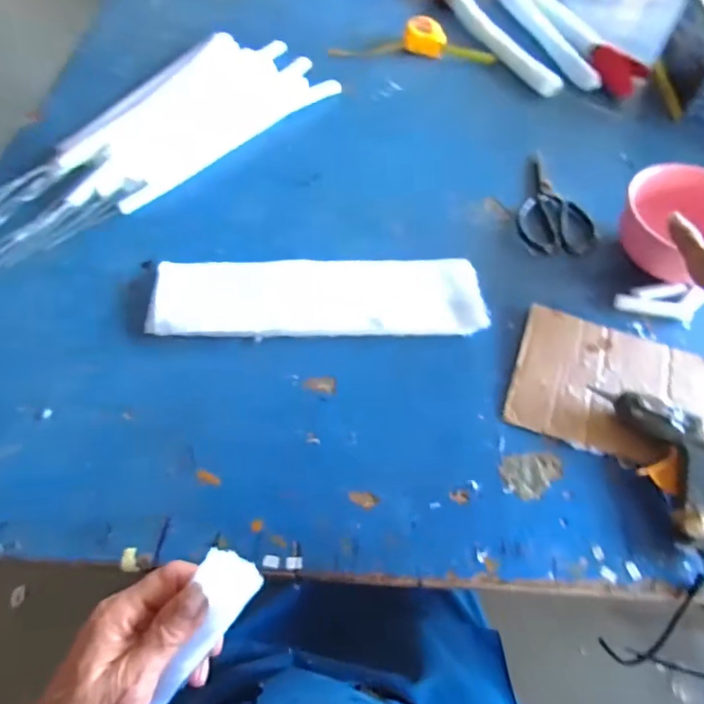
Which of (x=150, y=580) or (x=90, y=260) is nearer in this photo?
(x=150, y=580)

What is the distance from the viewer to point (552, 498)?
1.438 ft

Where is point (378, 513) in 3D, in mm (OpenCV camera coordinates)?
(24, 141, 432)

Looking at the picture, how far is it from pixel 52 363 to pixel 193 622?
35.5 centimetres

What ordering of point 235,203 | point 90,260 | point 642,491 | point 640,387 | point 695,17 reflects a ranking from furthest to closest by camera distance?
point 695,17, point 235,203, point 90,260, point 640,387, point 642,491

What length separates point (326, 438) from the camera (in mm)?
468

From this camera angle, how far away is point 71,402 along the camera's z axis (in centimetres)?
48.1

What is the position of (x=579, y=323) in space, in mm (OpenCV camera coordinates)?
(246, -31, 533)

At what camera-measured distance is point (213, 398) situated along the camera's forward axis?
0.487 meters

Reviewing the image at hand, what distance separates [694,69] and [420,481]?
725 millimetres

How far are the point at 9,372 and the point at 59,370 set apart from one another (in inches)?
1.90

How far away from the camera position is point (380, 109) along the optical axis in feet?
2.413

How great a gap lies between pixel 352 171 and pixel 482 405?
1.218 ft

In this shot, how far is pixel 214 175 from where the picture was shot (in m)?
0.640

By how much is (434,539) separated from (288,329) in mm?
250

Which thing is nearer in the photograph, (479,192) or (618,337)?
(618,337)

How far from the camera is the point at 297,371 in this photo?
0.501m

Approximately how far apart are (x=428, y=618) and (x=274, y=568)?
0.698 ft

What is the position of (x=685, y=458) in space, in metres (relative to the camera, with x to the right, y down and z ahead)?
(0.292, 0.093, 0.432)

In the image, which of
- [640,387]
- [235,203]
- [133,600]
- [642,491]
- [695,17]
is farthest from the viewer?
[695,17]

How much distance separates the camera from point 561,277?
58.7cm

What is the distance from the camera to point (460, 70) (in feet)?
2.602
